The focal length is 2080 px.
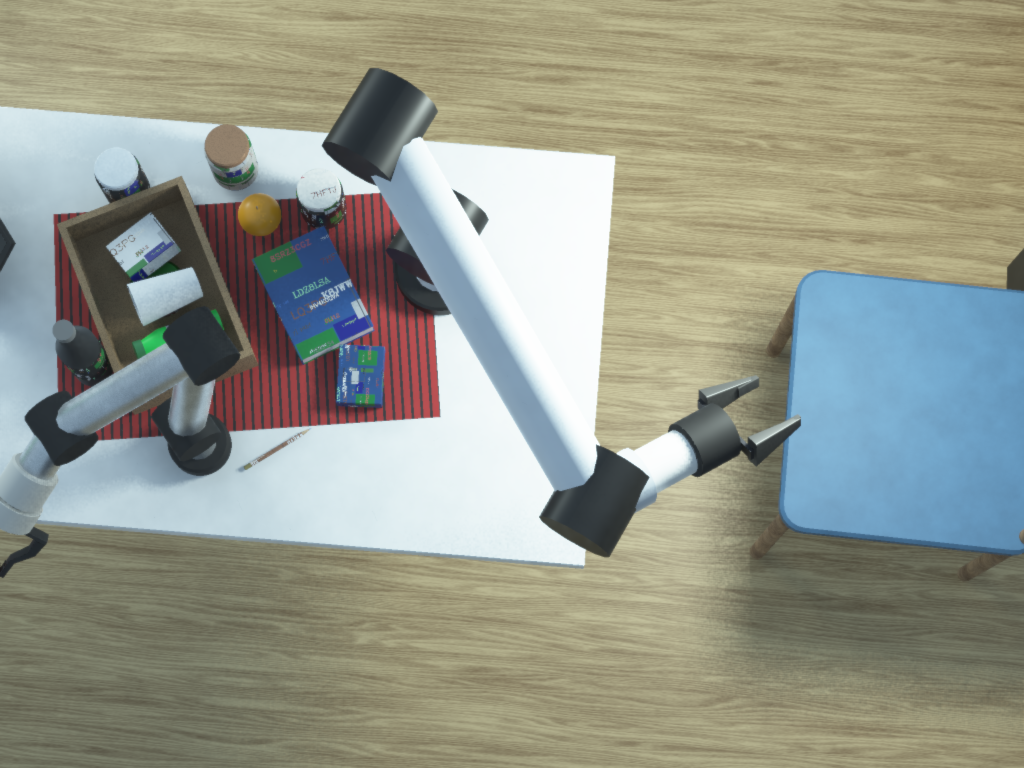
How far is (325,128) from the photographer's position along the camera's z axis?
3968 millimetres

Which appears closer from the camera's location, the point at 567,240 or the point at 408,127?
the point at 408,127

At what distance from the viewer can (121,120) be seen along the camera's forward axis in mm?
3240

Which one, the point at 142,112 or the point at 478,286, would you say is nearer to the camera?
the point at 478,286

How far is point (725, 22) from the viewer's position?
4.022 meters

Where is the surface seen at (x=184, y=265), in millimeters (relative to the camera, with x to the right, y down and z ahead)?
(-502, -182, 3186)

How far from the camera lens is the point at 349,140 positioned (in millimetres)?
2607

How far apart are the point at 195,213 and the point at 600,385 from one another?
1.007 metres

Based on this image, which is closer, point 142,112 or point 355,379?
point 355,379

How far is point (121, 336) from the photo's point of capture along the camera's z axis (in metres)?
3.160

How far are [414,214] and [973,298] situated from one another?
1.186 metres

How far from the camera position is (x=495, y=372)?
267.5 cm

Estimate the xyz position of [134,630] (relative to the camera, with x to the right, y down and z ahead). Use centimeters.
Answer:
(-68.2, 44.5, 375.6)

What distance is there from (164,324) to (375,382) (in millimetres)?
338

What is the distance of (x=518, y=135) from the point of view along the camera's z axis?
396.8 cm

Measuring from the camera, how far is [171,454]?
3.090 metres

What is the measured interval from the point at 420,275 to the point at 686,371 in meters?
0.977
